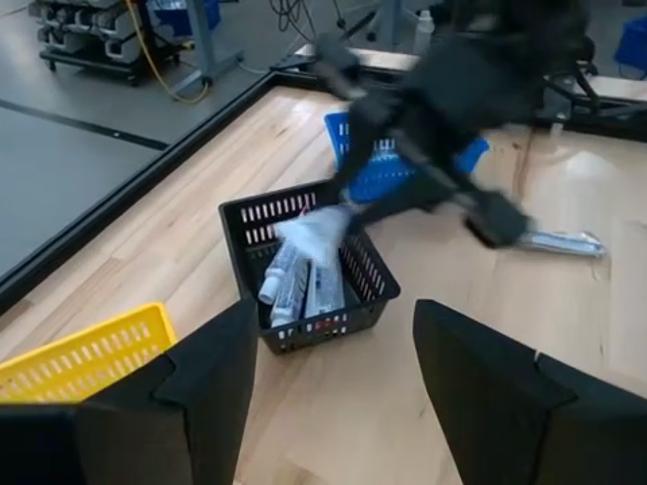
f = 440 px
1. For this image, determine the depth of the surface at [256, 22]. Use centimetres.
378.0 centimetres
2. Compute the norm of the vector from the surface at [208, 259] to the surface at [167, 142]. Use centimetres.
211.1 centimetres
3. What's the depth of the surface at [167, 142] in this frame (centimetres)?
232.2 centimetres
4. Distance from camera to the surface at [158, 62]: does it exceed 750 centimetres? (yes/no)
No
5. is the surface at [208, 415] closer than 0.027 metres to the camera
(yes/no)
No
